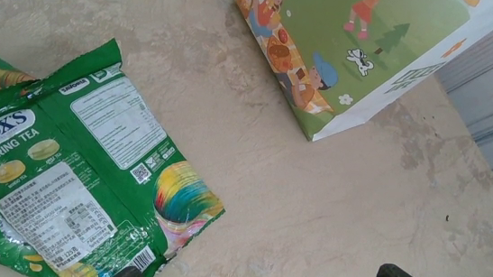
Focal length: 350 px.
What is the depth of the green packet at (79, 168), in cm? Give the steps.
Actual size ≈ 15.8 cm
Endpoints: (25, 85), (151, 276)
Apparent size = √((151 - 25)² + (276 - 85)²) = 229 px
Depth = focal length · actual size / apparent size = 350 · 15.8 / 229 = 24.1 cm
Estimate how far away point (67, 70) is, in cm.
24.5
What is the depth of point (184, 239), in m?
0.28
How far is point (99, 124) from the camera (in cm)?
24.8
